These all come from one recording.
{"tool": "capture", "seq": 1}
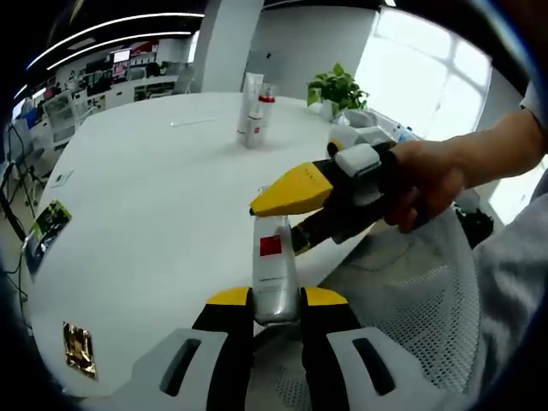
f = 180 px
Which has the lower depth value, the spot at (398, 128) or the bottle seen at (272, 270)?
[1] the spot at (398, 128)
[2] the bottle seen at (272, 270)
2
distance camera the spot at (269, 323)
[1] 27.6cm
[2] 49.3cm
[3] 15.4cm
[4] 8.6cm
4
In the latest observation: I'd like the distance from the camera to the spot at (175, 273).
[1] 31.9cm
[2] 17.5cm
2
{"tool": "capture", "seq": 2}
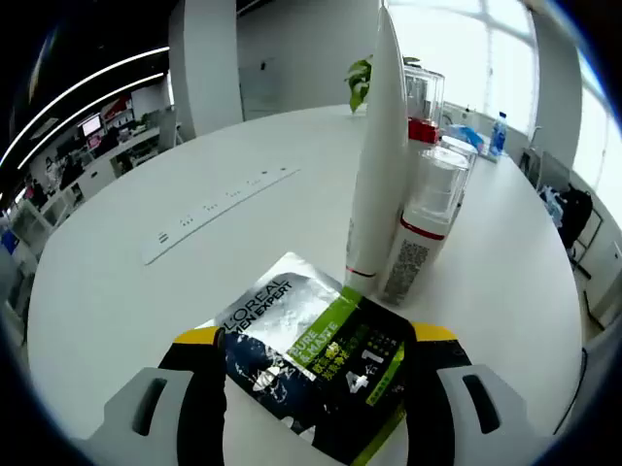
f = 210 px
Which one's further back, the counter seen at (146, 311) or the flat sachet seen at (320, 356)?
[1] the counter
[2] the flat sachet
1
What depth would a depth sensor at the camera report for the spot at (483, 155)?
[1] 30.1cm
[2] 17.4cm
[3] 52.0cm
3
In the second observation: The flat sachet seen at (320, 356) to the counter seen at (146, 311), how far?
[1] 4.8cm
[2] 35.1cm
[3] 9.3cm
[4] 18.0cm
4
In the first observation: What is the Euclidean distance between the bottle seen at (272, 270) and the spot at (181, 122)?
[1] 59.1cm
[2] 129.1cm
1
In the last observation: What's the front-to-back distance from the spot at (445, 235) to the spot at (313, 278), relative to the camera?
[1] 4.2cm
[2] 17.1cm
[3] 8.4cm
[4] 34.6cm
3
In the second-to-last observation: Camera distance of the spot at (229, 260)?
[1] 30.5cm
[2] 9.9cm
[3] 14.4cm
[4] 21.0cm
4
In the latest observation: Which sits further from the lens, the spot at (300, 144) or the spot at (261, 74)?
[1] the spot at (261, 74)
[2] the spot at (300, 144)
1
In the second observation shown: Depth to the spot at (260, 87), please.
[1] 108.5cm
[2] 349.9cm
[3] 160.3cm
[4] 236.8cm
4
